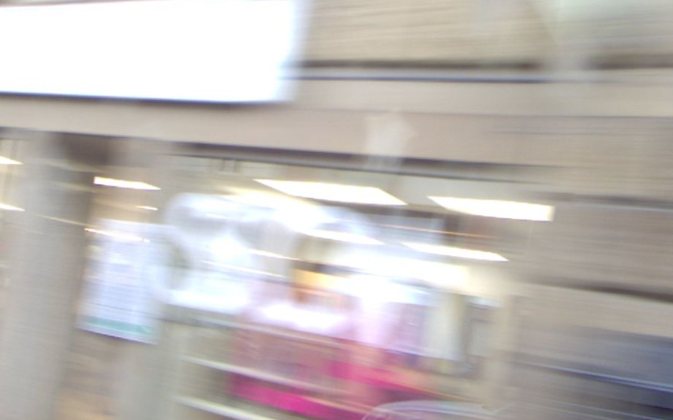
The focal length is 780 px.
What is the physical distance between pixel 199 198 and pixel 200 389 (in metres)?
1.27

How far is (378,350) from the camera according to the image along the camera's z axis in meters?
4.00

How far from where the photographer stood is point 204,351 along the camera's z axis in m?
5.23

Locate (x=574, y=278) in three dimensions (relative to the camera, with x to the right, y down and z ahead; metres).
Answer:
(1.08, 0.31, 3.57)

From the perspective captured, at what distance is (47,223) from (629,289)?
12.9 ft

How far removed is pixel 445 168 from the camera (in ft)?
13.1

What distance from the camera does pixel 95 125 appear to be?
5.18 meters

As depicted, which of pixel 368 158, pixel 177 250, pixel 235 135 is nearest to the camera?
pixel 368 158

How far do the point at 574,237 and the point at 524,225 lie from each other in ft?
0.80

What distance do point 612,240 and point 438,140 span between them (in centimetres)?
98

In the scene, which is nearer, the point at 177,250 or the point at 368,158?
the point at 368,158

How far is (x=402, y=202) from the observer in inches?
223

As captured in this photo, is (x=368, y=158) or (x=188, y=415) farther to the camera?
(x=188, y=415)

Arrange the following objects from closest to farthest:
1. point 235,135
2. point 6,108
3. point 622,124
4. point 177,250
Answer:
point 622,124 < point 235,135 < point 177,250 < point 6,108

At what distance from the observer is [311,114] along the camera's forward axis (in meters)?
4.36

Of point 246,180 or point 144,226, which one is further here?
point 246,180

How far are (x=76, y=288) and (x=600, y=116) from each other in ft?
12.9

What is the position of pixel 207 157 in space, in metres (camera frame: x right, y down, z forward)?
(-0.78, -0.30, 4.72)

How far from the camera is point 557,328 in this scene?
3544mm

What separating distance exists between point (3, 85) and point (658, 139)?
4365mm

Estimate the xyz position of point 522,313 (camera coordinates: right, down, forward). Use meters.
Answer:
(0.86, 0.47, 3.64)

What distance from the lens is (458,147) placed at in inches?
155

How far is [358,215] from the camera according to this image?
7.50 m
